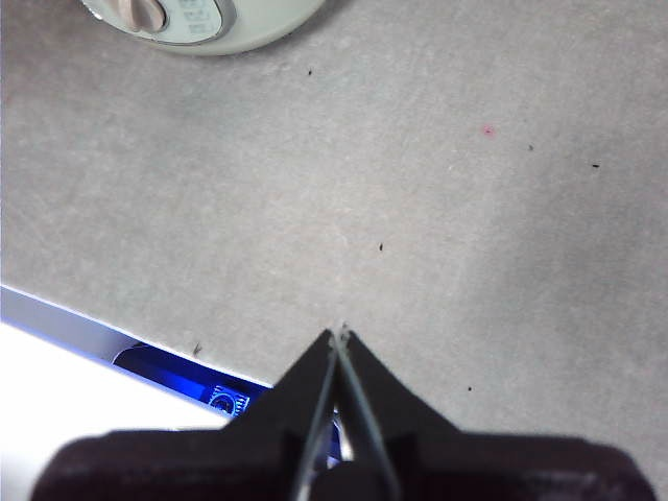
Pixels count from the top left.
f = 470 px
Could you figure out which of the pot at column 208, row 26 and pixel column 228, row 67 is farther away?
Pixel column 228, row 67 is more distant.
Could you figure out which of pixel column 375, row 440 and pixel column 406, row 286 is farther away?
Pixel column 406, row 286 is more distant.
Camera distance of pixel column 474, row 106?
About 39.6 cm.
